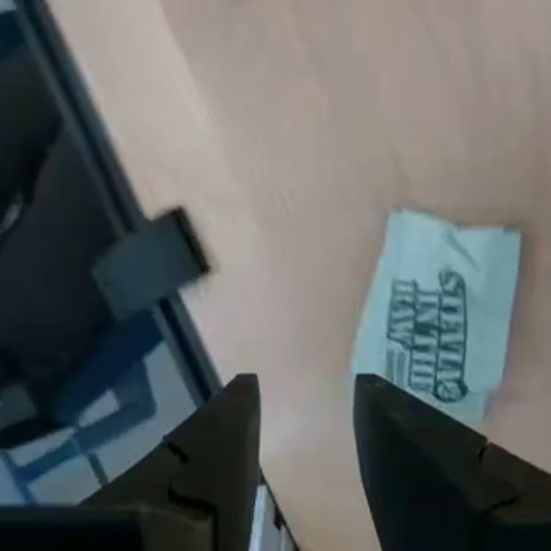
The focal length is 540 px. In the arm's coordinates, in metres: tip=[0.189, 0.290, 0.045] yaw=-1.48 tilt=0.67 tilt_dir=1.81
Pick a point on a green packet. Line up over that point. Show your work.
Green packet: at (434, 331)
Spot straight below the gripper: (400, 313)
Error right in the image ≈ 0.009 m
Error up in the image ≈ -0.002 m
Image right, in the arm's axes = (cos(yaw), sin(yaw)) = (cos(-1.48), sin(-1.48)) = (0.091, -0.996)
Image up, in the arm's axes = (-sin(yaw), cos(yaw)) = (0.996, 0.091)
Move = error right * image right + error up * image up = 0.009 * (0.091, -0.996) + (-0.002) * (0.996, 0.091) = (-0.001, -0.009) m
New position = tip + move = (0.189, 0.290) + (-0.001, -0.009) = (0.188, 0.281) m
Distance to move = sqrt((-0.001)^2 + (-0.009)^2) = 0.009 m
Lined up before moving (within 0.02 m)? 0.009 < 0.02, so yes
